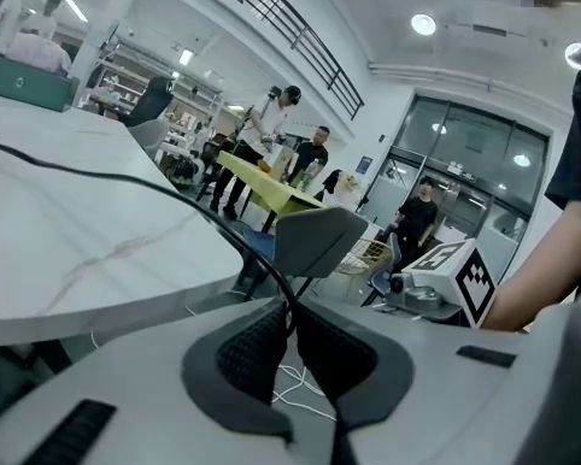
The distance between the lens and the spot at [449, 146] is 302.6 centimetres.
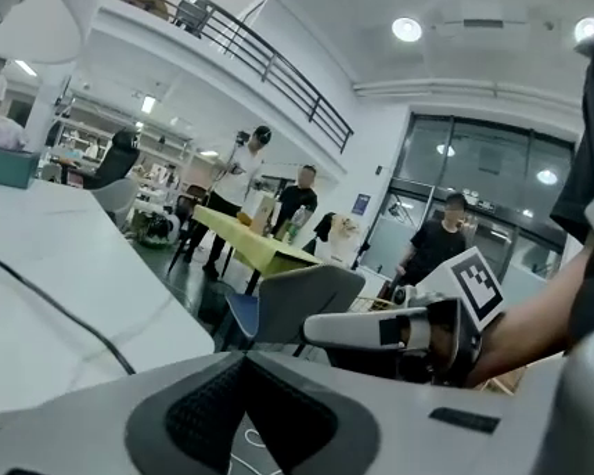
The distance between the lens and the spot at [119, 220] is 82.7 centimetres.
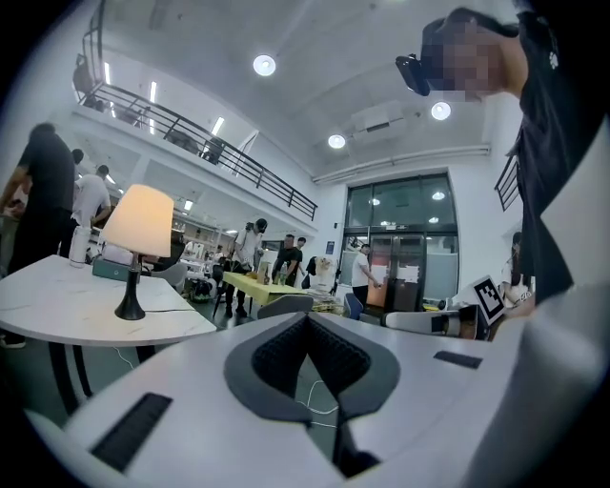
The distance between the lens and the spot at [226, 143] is 289.8 centimetres.
